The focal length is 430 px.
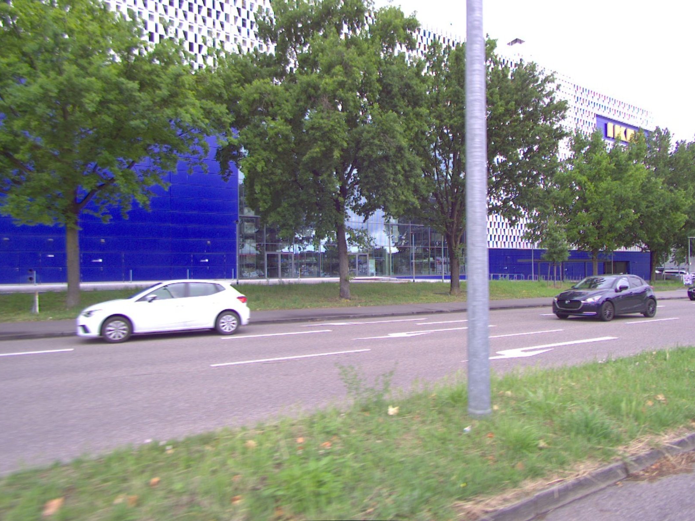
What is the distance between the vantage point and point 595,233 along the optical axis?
43.6 m

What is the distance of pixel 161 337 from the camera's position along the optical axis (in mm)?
10138

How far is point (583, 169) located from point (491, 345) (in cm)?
3751

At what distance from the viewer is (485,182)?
141 inches

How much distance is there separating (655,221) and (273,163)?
125ft

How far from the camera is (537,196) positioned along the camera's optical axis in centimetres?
2665

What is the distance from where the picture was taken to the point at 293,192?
19.6 metres

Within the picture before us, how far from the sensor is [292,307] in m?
17.2

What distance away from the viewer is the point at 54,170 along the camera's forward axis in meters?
16.6

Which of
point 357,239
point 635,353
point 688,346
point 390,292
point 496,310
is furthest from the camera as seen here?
point 390,292

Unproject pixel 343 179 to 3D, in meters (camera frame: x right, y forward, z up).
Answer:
(-0.20, 21.52, 3.93)

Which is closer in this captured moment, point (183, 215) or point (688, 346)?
point (688, 346)

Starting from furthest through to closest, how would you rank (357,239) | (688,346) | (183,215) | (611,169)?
(611,169) → (183,215) → (357,239) → (688,346)

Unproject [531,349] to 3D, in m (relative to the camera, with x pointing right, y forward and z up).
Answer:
(3.19, 7.33, -1.48)

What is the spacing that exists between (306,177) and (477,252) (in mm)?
15310

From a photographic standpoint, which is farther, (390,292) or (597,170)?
(597,170)

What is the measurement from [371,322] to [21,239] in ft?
90.5

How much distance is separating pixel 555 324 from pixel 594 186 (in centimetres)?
3339

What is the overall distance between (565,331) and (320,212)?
1274cm

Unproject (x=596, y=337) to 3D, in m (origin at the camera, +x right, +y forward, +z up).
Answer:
(5.13, 8.70, -1.52)

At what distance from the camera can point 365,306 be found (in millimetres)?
17706

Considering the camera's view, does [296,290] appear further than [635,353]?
Yes

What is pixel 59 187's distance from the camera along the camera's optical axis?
1426cm
